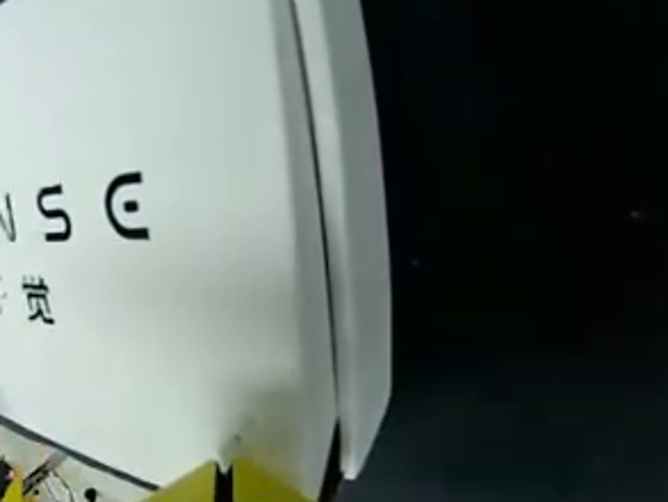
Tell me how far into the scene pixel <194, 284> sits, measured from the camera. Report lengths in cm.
I'd say 9.4 cm.
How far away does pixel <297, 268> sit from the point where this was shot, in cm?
Somewhere near 8.6 cm.
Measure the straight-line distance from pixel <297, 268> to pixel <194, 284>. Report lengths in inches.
~0.9 in
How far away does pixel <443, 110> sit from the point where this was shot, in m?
0.118 m, roughly.
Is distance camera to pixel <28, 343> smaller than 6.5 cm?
No.
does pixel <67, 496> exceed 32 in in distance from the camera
Yes.
